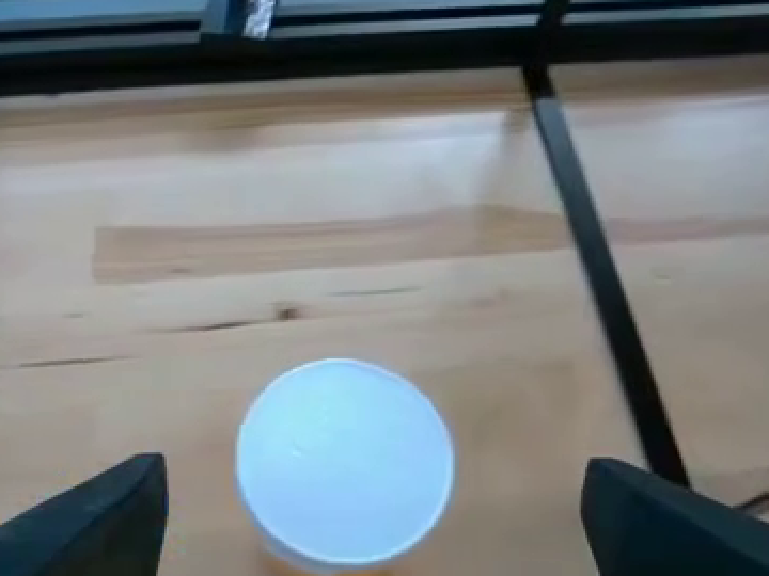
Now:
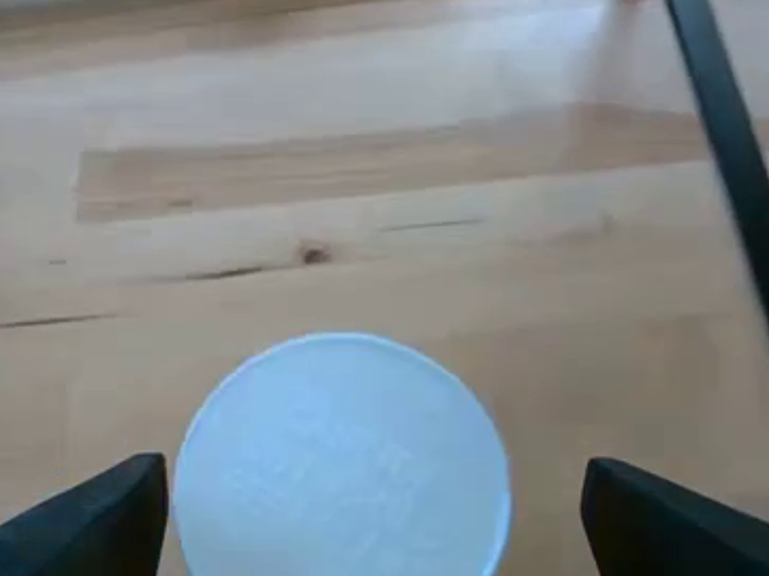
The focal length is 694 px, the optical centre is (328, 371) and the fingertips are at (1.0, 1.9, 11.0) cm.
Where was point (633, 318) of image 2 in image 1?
[524, 363]
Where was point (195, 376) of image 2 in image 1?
[196, 404]
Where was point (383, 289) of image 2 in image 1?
[342, 339]
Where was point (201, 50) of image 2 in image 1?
[189, 150]
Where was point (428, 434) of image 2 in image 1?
[406, 432]
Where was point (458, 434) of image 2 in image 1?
[425, 432]
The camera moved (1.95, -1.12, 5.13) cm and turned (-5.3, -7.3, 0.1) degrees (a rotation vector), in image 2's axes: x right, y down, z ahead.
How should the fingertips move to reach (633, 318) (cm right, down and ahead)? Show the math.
In image 1: (524, 363)
Lens distortion: small
Corrected for the turn = (524, 363) rotated by (5.3, 7.3, -0.1) degrees = (625, 296)
Parallax in y = 296 - 318 = -22 px
Pixels from centre = 296 - 371 = -75 px
Depth = (focal length * move down - pixels from centre * move ahead) / parallax = (694 * (-1.12) - (-75) * 5.13) / (-22) = (-777.28 - (-384.75)) / (-22) = -392.53 / (-22) = 17.8 cm
Right of the camera = (x - centre x) * depth / focal length = (633 - 328) * 17.8 / 694 = 7.8 cm
Down from the camera = (y - centre y) * depth / focal length = (318 - 371) * 17.8 / 694 = -1.4 cm
From the fingertips = (right, down, depth) - fingertips = (7.8, -1.4, 17.8) - (1.0, 1.9, 11.0) = (6.8, -3.3, 6.8) cm
Is that point where the fingertips would close? no
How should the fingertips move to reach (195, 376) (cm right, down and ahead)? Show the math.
In image 1: (196, 404)
Lens distortion: small
Corrected for the turn = (196, 404) rotated by (5.3, 7.3, -0.1) degrees = (286, 340)
Parallax in x = 286 - 195 = 91 px
Pixels from centre = 286 - 328 = -42 px
Depth = (focal length * move right - pixels from centre * move ahead) / parallax = (694 * 1.95 - (-42) * 5.13) / 91 = (1353.3 - (-215.46)) / 91 = 1568.76 / 91 = 17.2 cm
Right of the camera = (x - centre x) * depth / focal length = (195 - 328) * 17.2 / 694 = -3.3 cm
Down from the camera = (y - centre y) * depth / focal length = (376 - 371) * 17.2 / 694 = 0.1 cm
From the fingertips = (right, down, depth) - fingertips = (-3.3, 0.1, 17.2) - (1.0, 1.9, 11.0) = (-4.3, -1.8, 6.2) cm
Is that point where the fingertips would close? no
